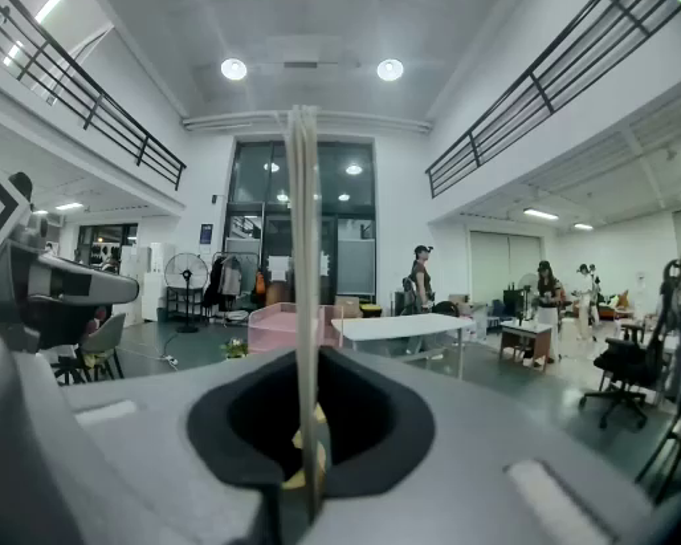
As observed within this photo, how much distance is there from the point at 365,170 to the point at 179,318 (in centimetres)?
552.3

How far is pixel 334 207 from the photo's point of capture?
4.362 metres

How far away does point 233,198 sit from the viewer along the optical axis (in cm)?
408.1

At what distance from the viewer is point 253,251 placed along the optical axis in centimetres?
411.6

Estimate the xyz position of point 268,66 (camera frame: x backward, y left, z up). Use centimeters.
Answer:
(-246.2, 130.5, 390.3)

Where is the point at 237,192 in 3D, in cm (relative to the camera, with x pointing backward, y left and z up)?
(-409.1, 243.1, 186.0)

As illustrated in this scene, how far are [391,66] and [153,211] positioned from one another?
5.858 meters

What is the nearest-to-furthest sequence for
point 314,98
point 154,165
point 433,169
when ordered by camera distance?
point 154,165 < point 314,98 < point 433,169

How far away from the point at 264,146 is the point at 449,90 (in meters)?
4.505

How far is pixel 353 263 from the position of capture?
4.423 m

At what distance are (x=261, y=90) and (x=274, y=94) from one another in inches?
12.12

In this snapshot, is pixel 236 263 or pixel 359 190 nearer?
pixel 236 263

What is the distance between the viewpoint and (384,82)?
9.851 ft

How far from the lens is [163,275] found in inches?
128.74

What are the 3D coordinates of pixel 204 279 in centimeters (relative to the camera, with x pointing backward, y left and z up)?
(-328.6, 255.9, -18.3)

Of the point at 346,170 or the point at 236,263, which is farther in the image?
the point at 346,170

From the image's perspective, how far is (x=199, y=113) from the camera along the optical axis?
10.610 ft

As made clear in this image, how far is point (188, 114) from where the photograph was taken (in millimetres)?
3062

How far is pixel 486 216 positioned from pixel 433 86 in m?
3.269

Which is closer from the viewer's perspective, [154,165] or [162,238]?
[154,165]

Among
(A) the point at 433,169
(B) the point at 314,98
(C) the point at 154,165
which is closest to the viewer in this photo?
(C) the point at 154,165

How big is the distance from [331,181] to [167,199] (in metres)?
3.761

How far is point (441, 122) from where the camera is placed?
3.535 metres
